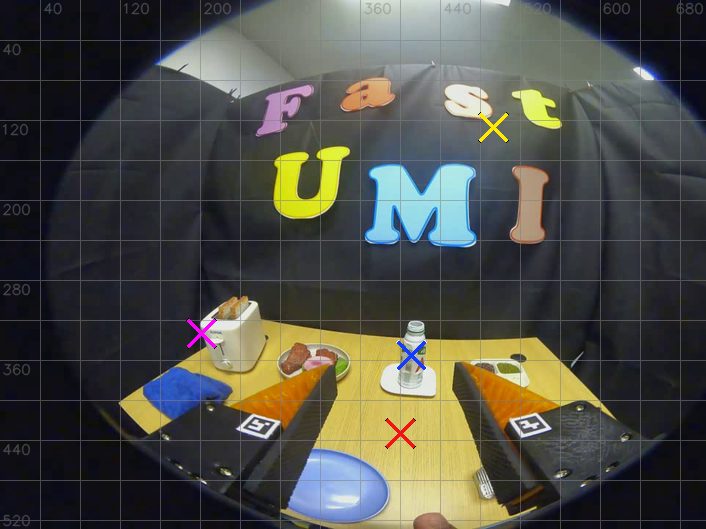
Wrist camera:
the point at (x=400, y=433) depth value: 13.6 in
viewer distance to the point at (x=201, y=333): 40.6 in
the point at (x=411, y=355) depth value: 18.8 in
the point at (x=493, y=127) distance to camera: 24.4 in
